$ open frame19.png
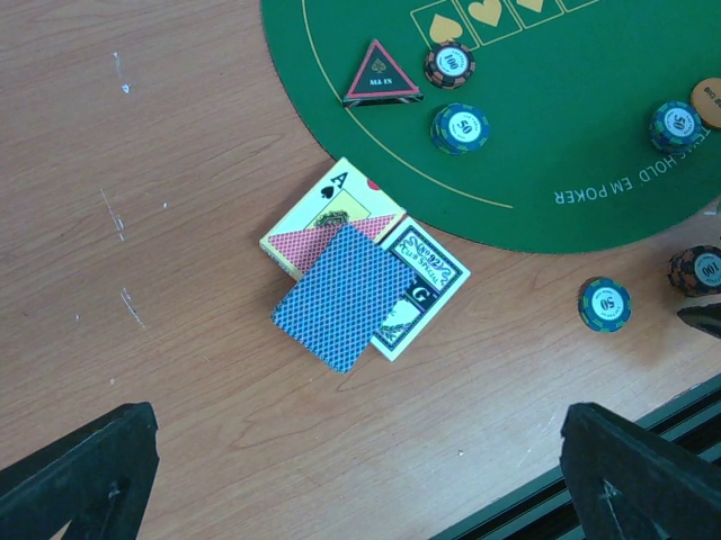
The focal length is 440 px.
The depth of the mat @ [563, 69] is 0.389 m.
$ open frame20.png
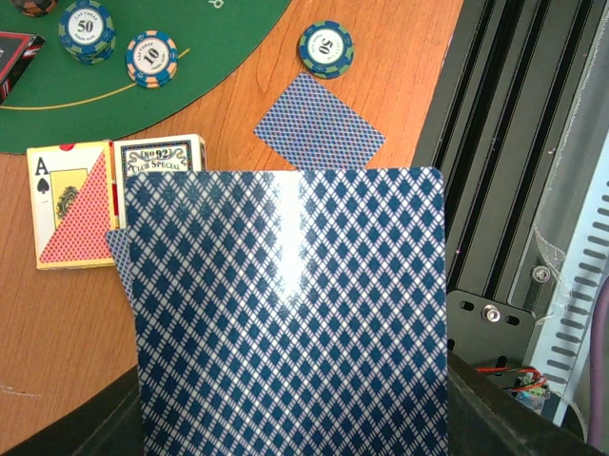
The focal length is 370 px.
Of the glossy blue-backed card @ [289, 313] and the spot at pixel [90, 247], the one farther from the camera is the spot at pixel [90, 247].
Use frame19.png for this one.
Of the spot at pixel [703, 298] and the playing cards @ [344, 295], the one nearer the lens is the playing cards @ [344, 295].
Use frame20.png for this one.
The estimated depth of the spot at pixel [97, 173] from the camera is 0.274 m.
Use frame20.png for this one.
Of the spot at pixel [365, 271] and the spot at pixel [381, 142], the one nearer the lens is the spot at pixel [365, 271].
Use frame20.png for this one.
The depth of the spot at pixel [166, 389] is 0.066 m.
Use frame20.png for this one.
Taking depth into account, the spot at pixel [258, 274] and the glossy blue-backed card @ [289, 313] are 0.010 m apart.
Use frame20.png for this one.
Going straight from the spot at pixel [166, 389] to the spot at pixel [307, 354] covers 0.026 m.
